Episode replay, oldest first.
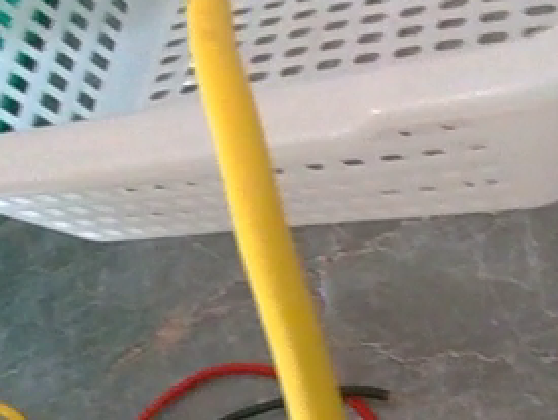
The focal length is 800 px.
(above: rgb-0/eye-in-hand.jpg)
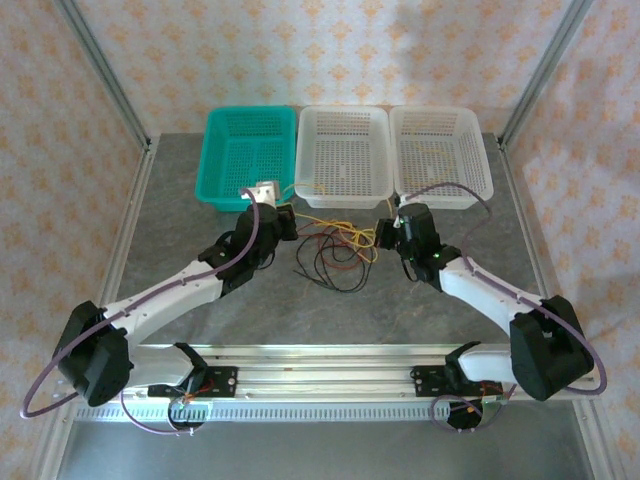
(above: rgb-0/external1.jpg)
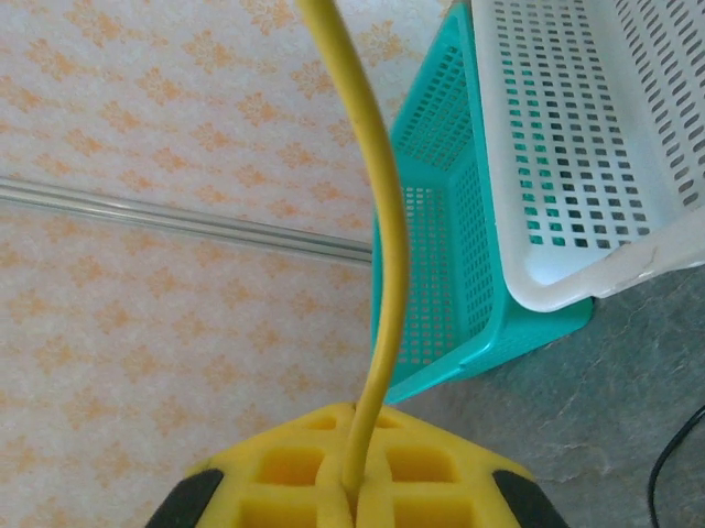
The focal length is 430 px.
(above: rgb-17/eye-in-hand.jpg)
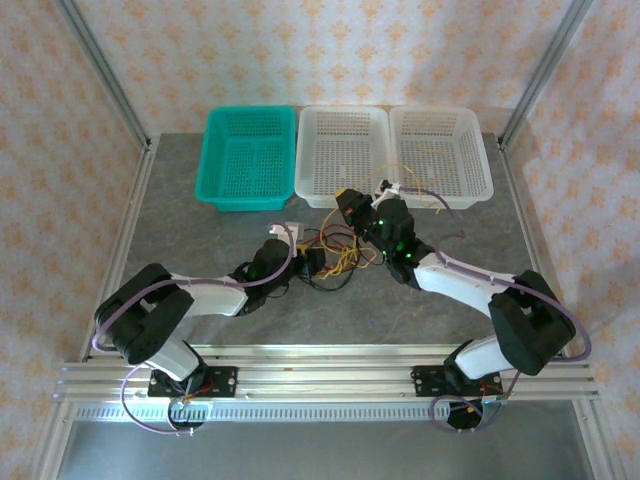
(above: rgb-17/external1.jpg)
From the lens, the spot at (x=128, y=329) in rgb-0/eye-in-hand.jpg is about 29.8 centimeters away.
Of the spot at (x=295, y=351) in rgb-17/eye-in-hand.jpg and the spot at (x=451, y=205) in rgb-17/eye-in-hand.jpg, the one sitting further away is the spot at (x=295, y=351) in rgb-17/eye-in-hand.jpg.
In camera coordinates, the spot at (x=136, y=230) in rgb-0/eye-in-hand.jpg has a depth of 28.8 centimeters.
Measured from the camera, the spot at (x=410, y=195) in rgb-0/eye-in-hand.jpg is 22.9 centimeters away.
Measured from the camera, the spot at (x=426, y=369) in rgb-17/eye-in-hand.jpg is 34.7 centimeters away.
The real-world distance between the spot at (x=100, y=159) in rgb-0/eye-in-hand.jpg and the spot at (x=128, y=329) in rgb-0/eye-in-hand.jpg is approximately 12.8 centimeters.
